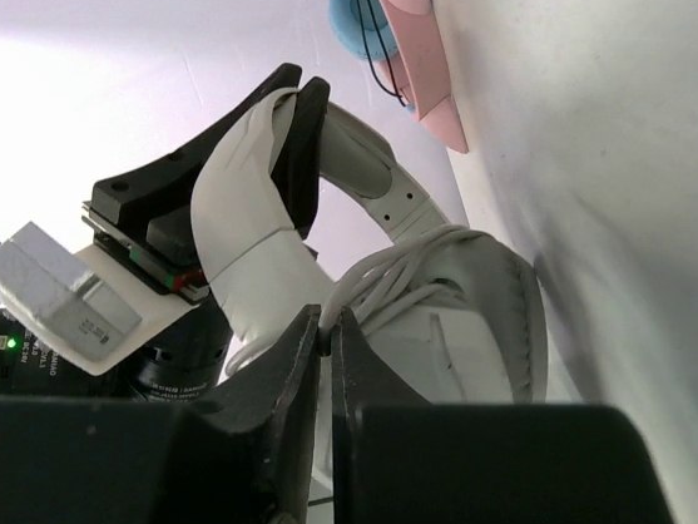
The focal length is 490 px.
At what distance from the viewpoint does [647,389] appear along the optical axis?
0.408ft

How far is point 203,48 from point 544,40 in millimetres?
699

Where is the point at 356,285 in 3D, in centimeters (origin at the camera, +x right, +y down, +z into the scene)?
(0.2, 0.7, 14.4)

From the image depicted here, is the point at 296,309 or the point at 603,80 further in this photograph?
the point at 296,309

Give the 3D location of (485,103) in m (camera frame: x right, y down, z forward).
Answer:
(0.066, -0.076, 0.236)

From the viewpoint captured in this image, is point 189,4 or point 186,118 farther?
point 186,118

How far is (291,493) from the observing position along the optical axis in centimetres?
6.4

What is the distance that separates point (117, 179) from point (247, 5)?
55.8 centimetres

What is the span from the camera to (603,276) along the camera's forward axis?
0.13 m

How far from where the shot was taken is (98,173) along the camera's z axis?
31.87 inches

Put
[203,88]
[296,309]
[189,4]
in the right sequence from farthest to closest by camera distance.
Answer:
[203,88]
[189,4]
[296,309]

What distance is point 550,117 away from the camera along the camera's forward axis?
0.437ft

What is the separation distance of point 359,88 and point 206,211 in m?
0.59

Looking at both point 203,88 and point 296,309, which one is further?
point 203,88

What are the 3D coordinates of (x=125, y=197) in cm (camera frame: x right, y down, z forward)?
(-10.0, -2.9, 22.0)

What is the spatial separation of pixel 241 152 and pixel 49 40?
27.83 inches

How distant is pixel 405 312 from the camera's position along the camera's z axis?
152 millimetres

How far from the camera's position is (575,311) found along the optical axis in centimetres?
18.2

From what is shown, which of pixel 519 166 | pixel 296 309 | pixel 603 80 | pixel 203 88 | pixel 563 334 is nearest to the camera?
pixel 603 80

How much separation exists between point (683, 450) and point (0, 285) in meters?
0.20

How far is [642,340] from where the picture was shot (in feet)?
0.38

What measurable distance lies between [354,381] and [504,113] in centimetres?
15.1

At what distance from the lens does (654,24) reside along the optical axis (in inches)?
2.68
